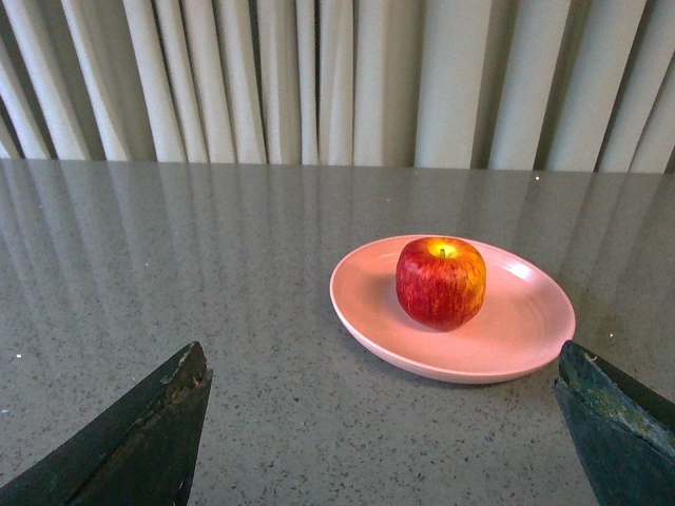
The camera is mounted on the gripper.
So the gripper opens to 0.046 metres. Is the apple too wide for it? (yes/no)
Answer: yes
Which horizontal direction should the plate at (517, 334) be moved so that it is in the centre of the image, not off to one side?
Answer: left
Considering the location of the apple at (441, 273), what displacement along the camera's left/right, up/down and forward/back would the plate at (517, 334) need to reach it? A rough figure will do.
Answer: left by 0.07 metres / up by 0.05 metres / back by 0.03 metres
